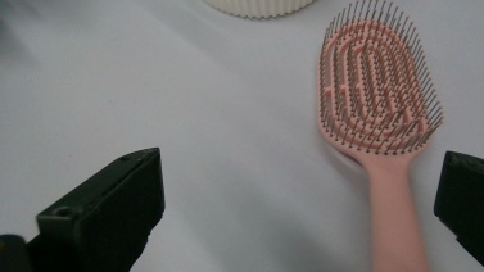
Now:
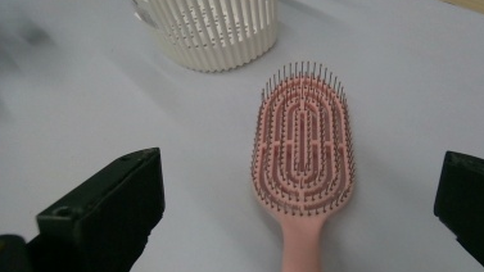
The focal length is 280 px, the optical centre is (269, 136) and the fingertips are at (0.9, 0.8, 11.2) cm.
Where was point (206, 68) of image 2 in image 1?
[251, 14]
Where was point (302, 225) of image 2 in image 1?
[387, 163]
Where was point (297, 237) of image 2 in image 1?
[384, 175]
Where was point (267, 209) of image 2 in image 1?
[344, 149]
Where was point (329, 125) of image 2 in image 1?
[396, 69]
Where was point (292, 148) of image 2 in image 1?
[360, 91]
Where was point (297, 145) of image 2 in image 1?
[366, 88]
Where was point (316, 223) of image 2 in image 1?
[403, 162]
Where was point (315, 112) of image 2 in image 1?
[380, 56]
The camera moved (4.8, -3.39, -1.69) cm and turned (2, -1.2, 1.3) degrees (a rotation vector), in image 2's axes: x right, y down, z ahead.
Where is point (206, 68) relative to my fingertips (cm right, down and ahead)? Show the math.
Same point in image 1: (251, 14)
Lens distortion: small
Without the rotation = (251, 14) rotated by (-2, 1.2, -1.3) degrees = (254, 26)
Parallax in x = 254 - 206 = 48 px
Pixels from centre = 254 - 269 = -15 px
Depth = (focal length * move right - pixels from centre * move ahead) / parallax = (280 * 4.8 - (-15) * (-1.69)) / 48 = (1344 - 25.35) / 48 = 1318.65 / 48 = 27.5 cm
Right of the camera = (x - centre x) * depth / focal length = (206 - 269) * 27.5 / 280 = -6.2 cm
Down from the camera = (y - centre y) * depth / focal length = (68 - 136) * 27.5 / 280 = -6.7 cm
From the fingertips = (right, down, depth) - fingertips = (-6.2, -6.7, 27.5) - (0.9, 0.8, 11.2) = (-7.1, -7.5, 16.3) cm
Between the fingers? no
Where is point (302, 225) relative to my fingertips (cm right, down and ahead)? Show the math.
Same point in image 1: (387, 163)
Lens distortion: small
Without the rotation = (387, 163) rotated by (-2, 1.2, -1.3) degrees = (395, 170)
Parallax in x = 395 - 302 = 93 px
Pixels from centre = 395 - 269 = 126 px
Depth = (focal length * move right - pixels from centre * move ahead) / parallax = (280 * 4.8 - 126 * (-1.69)) / 93 = (1344 - (-212.94)) / 93 = 1556.94 / 93 = 16.7 cm
Right of the camera = (x - centre x) * depth / focal length = (302 - 269) * 16.7 / 280 = 2.0 cm
Down from the camera = (y - centre y) * depth / focal length = (225 - 136) * 16.7 / 280 = 5.3 cm
From the fingertips = (right, down, depth) - fingertips = (2.0, 5.3, 16.7) - (0.9, 0.8, 11.2) = (1.1, 4.5, 5.5) cm
Between the fingers? no
